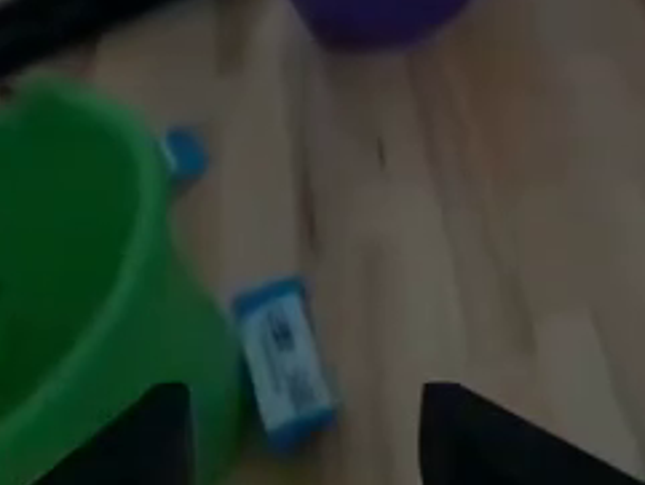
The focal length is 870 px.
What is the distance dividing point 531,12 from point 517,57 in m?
0.033

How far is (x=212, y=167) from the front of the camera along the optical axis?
484 millimetres

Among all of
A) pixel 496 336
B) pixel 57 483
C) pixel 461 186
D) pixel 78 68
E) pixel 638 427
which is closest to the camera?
pixel 57 483

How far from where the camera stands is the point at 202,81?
53.7 centimetres

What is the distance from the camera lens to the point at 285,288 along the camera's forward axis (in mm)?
405

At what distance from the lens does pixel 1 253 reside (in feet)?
1.243

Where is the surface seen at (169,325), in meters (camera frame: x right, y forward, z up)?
(-0.052, 0.293, -0.028)

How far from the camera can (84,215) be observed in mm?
370

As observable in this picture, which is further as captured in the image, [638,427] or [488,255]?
[488,255]

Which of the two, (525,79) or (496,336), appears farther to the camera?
(525,79)

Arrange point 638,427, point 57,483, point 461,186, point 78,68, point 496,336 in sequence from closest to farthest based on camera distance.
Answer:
point 57,483 → point 638,427 → point 496,336 → point 461,186 → point 78,68

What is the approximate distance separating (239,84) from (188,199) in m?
0.087

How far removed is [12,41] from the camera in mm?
623

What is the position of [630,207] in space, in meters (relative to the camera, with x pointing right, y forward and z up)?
(0.125, 0.371, 0.014)

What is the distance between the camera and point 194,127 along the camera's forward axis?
0.512 metres

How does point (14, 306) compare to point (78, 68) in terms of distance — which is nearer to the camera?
point (14, 306)

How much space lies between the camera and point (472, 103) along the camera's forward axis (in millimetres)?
439

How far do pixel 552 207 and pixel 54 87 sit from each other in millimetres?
214

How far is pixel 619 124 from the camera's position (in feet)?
1.306

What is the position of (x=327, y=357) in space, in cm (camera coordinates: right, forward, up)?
(0.2, 38.2, -5.1)

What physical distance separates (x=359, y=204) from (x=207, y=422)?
14.1 cm

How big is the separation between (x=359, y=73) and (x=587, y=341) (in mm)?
208

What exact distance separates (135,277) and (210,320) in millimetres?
90
